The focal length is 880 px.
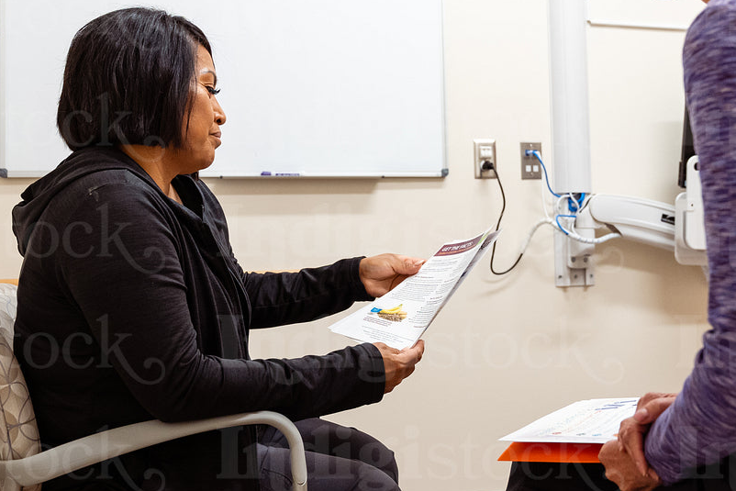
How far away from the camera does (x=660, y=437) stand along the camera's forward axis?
889mm

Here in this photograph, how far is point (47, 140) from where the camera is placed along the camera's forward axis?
93.8 inches

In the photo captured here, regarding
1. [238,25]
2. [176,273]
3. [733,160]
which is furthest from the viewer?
[238,25]

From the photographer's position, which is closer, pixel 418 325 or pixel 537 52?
pixel 418 325

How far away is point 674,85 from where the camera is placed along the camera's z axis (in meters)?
2.78

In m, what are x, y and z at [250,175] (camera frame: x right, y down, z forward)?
(-0.33, -0.20, 2.49)

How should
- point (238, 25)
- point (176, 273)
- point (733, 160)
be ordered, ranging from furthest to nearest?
point (238, 25) > point (176, 273) > point (733, 160)

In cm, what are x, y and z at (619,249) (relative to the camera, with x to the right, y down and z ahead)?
(80, 1, 275)

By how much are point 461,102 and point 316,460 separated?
1.50 m

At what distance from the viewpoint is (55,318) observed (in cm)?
127

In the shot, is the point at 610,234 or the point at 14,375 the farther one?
the point at 610,234

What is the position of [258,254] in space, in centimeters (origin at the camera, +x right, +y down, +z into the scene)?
(-31, 2, 252)

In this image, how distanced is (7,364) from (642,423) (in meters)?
0.84

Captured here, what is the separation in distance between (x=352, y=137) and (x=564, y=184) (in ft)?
2.20

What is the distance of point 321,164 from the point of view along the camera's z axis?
2.55 meters

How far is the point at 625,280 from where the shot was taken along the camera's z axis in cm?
276

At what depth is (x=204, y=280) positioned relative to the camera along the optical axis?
136 centimetres

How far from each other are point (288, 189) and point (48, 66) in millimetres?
718

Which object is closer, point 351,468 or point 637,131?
point 351,468

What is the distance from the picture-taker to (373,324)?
147 centimetres

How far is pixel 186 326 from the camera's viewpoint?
122cm

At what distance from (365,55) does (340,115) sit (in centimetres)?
20

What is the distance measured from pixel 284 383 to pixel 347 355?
0.11 metres
